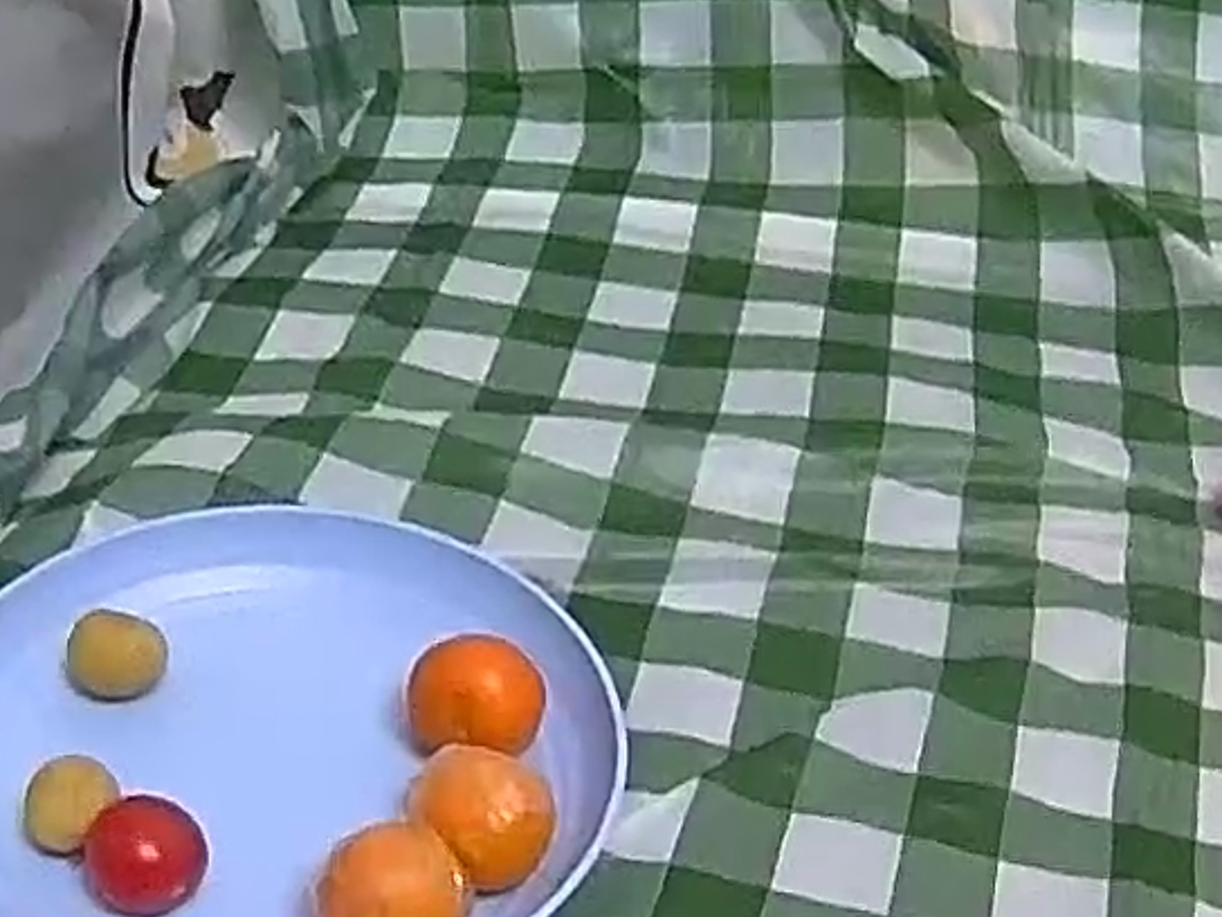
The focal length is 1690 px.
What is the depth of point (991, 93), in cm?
68.8
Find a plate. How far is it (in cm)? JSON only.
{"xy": [290, 612], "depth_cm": 51.9}
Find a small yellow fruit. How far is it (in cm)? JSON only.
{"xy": [66, 796], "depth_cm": 44.1}
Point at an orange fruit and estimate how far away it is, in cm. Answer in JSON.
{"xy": [479, 693], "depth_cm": 46.2}
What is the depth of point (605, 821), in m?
0.43
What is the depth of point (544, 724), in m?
0.48
